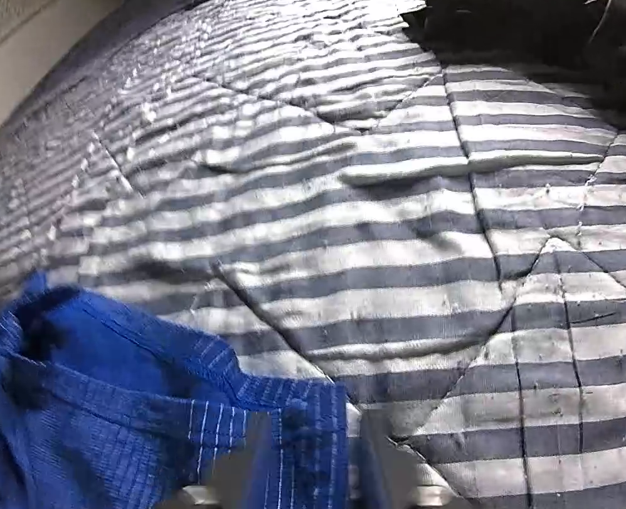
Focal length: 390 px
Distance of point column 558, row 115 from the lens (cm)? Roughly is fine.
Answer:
around 17 centimetres
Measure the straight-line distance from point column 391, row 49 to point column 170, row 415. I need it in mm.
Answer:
around 253 millimetres
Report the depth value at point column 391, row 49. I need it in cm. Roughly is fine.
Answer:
around 24 centimetres
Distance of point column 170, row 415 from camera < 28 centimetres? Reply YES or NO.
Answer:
YES
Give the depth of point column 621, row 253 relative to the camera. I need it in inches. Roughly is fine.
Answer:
around 5 inches
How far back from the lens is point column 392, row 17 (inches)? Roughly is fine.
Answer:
around 11 inches
